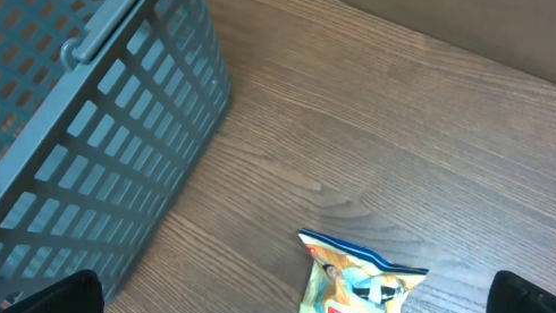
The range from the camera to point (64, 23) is 49.1 centimetres.
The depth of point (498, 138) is 43.8 centimetres.
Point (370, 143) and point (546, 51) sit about 23.0 centimetres from each other.
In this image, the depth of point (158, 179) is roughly 39.1 centimetres.
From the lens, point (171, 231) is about 46.7 centimetres away.
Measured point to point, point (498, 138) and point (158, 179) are 39.9 centimetres apart.
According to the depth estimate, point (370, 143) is 46.3 centimetres from the camera.
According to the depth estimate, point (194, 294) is 43.7 centimetres from the camera.
